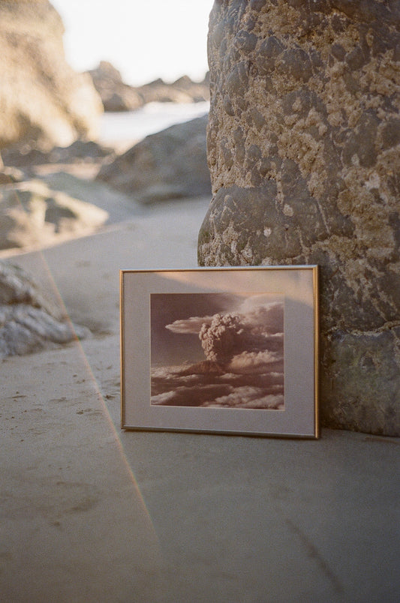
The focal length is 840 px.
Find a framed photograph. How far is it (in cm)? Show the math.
Position in the image: (221, 350)
Edges: (121, 346), (317, 355)
Apparent size = √((317 - 121)² + (355 - 346)²) = 196 px
True size ≈ 36.6 cm
Distance from the camera = focal length · true size / apparent size = 840 · 36.6 / 196 = 156.9 cm
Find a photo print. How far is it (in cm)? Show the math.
Position in the image: (218, 350)
Edges: (151, 341), (282, 359)
Apparent size = √((282 - 151)² + (359 - 341)²) = 132 px
True size ≈ 24.7 cm
Distance from the camera = focal length · true size / apparent size = 840 · 24.7 / 132 = 157.2 cm
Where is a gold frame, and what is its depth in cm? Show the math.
Position in the image: (224, 417)
Edges: (121, 345), (317, 355)
Apparent size = √((317 - 121)² + (355 - 345)²) = 196 px
True size ≈ 36.6 cm
Distance from the camera = focal length · true size / apparent size = 840 · 36.6 / 196 = 156.9 cm
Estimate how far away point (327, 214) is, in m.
1.567
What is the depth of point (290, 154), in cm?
160.2
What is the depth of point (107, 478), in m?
1.422
